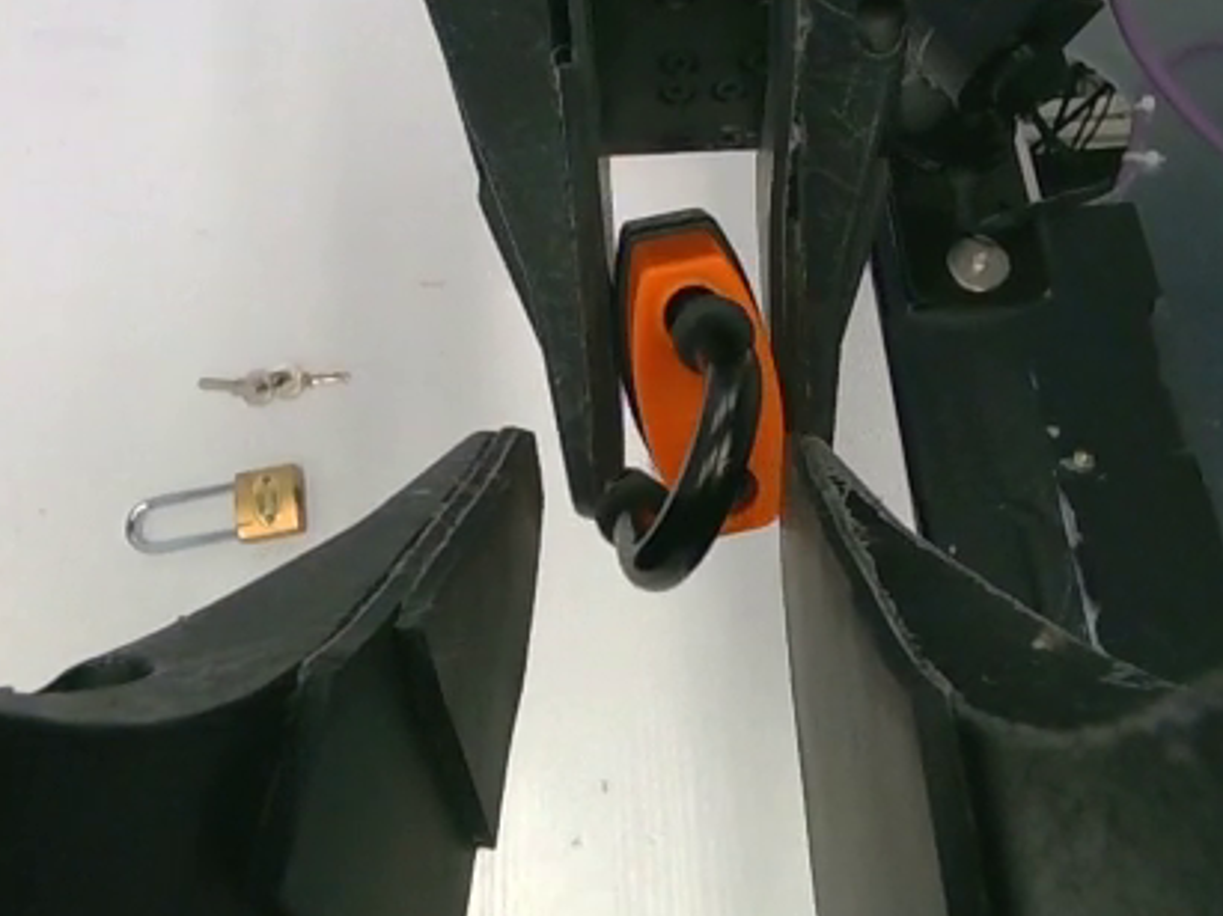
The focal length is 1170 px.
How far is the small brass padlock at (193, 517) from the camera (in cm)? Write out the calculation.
Actual span ≈ 8.0 cm
Endpoints: (125, 531), (306, 495)
Apparent span = sqrt((306 - 125)^2 + (531 - 495)^2) = 185 px
Depth = focal length * actual span / apparent span = 1170 * 8.0 / 185 = 50.6 cm
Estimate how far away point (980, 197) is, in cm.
57.8
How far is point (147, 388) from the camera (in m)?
0.53
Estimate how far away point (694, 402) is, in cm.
16.8
